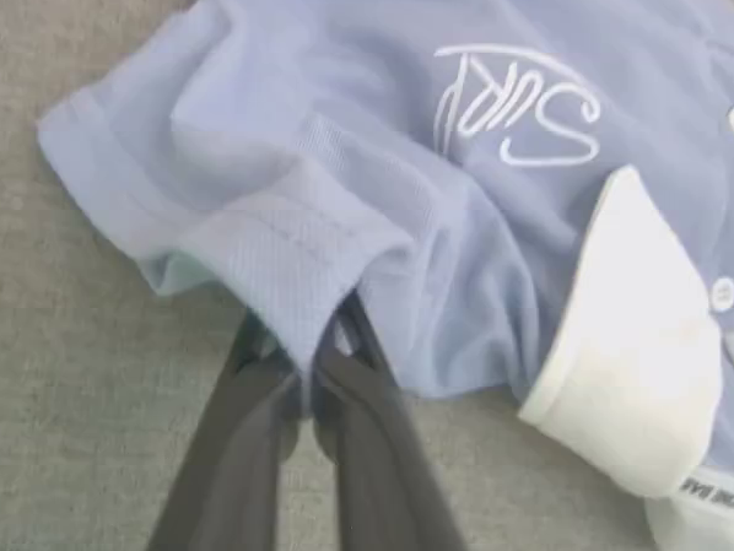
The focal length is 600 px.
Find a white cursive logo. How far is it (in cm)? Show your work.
Location: (507, 97)
Edge pixels: (438, 106), (600, 106)
Size in the image = 600 - 438 = 162 px
Actual size ≈ 5.1 cm
Depth = focal length × actual size / size in the image = 600 × 5.1 / 162 = 18.9 cm
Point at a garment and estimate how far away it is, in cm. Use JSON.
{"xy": [458, 115], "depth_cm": 17.5}
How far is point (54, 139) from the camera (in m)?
0.155
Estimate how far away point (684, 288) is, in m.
0.174
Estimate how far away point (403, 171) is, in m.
0.165
